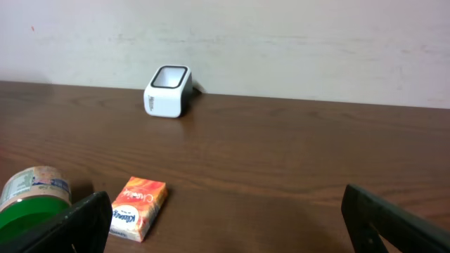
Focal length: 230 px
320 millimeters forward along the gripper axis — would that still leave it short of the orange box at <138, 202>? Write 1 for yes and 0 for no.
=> 0
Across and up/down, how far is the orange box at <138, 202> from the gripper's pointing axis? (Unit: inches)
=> Shift 4.0 inches left and 5.0 inches down.
